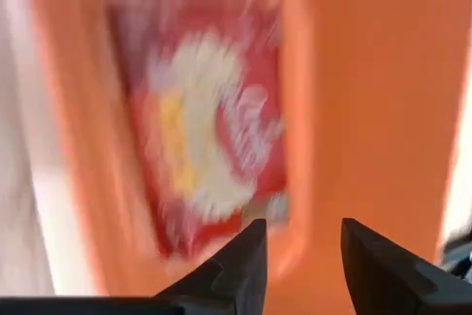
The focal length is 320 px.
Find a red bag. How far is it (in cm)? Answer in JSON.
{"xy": [197, 45], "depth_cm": 17.8}
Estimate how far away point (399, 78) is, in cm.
18.4
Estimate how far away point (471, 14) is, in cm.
14.8
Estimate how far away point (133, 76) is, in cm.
16.7
